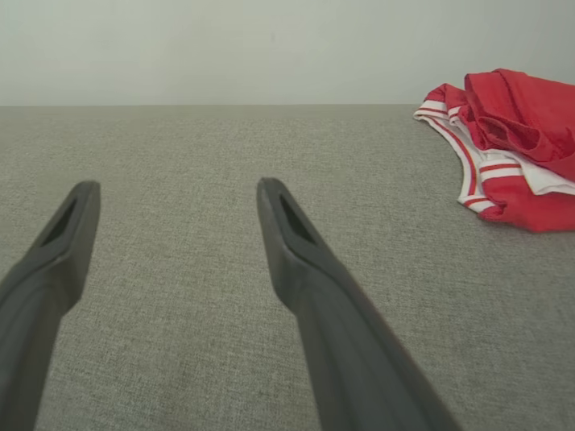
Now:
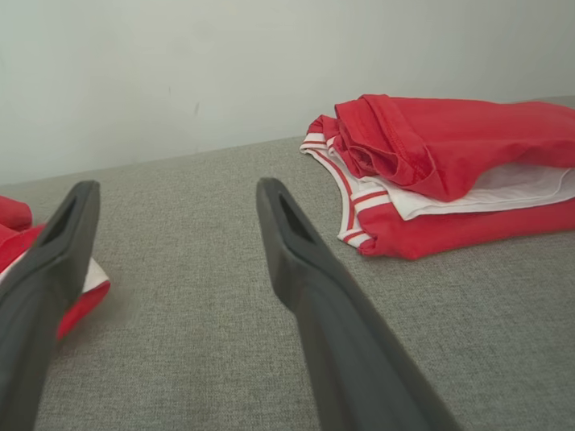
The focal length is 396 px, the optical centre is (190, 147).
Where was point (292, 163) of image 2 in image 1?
[405, 127]
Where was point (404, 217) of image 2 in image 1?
[535, 191]
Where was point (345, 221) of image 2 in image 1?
[465, 187]
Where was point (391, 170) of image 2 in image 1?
[527, 144]
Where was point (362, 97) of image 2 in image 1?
[498, 71]
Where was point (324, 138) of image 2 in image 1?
[445, 107]
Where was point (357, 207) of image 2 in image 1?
[483, 175]
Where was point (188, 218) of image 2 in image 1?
[298, 159]
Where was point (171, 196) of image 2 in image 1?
[278, 137]
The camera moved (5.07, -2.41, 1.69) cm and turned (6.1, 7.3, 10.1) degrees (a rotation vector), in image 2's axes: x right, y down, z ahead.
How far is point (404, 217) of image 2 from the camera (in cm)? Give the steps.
Same point in image 1: (535, 191)
Lens distortion: too large to triangulate
Estimated depth ~ 23.4 cm
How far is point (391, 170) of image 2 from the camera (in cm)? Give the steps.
Same point in image 1: (527, 144)
Lens distortion: too large to triangulate
Estimated depth ~ 25.7 cm
